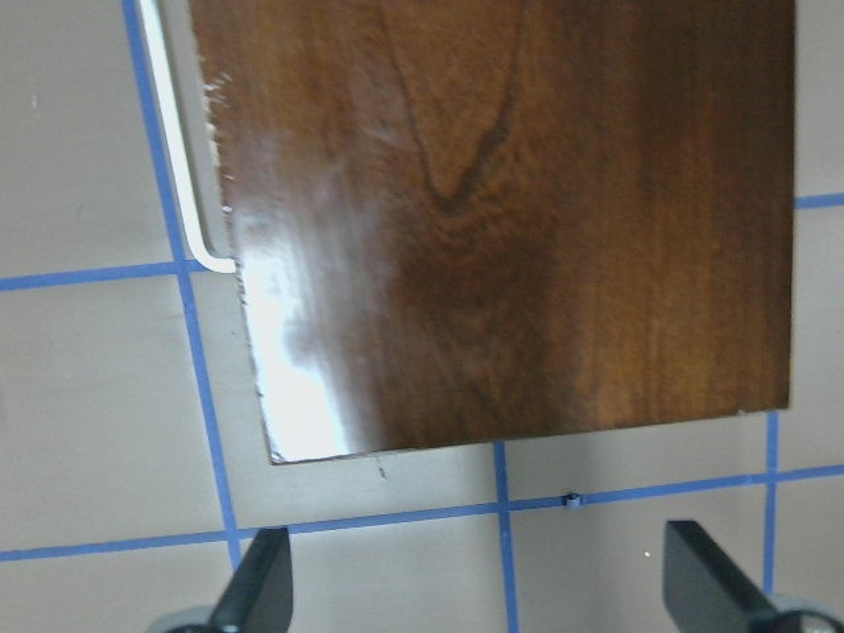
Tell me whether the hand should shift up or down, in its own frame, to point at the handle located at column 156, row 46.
Go up.
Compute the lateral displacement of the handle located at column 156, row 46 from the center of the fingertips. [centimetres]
21 cm left, more or less.
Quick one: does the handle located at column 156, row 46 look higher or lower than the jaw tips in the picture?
The handle located at column 156, row 46 is higher in the picture.
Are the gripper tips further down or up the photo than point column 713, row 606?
The gripper tips are further up in the photo.
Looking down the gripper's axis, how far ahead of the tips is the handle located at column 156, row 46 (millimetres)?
Still 318 mm.
